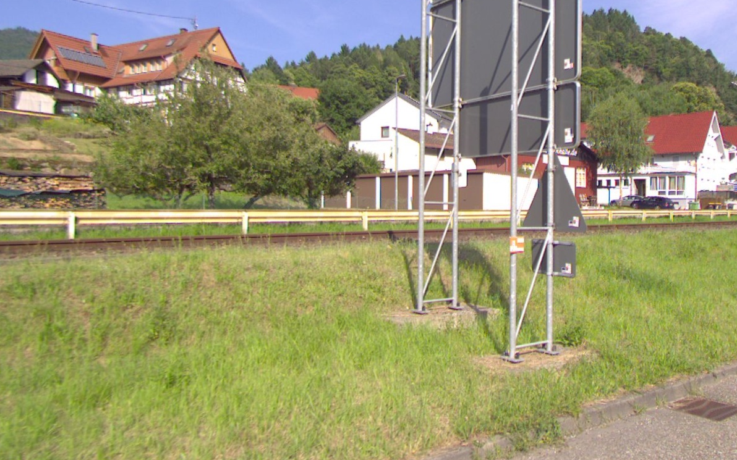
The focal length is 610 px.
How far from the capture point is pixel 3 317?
5019mm

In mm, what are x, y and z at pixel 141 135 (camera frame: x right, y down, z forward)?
(-8656, -3540, 24834)

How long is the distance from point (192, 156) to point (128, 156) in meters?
2.38

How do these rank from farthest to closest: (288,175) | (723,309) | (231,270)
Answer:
(288,175) → (723,309) → (231,270)

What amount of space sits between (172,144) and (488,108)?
18.5 metres

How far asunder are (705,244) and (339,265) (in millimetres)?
9905

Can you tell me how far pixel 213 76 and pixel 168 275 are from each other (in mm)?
20731

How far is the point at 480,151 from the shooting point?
672 centimetres

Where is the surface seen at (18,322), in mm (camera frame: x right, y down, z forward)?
(-2616, 667, 4997)

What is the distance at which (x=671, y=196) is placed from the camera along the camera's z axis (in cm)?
6800

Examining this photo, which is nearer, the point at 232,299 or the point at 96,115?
the point at 232,299

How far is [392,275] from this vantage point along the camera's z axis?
293 inches

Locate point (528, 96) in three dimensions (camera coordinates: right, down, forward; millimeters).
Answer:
(1632, -1304, 6070)

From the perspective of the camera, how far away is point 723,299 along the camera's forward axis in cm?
799

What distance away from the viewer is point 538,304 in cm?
731

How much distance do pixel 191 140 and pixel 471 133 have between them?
20412 mm

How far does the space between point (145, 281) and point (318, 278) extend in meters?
1.76

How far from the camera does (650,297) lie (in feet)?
26.4

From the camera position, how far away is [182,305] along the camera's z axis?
5750 mm

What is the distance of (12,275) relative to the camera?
5568mm

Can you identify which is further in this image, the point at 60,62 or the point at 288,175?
the point at 60,62

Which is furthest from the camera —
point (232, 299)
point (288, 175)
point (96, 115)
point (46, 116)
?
point (46, 116)

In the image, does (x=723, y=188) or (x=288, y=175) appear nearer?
(x=288, y=175)
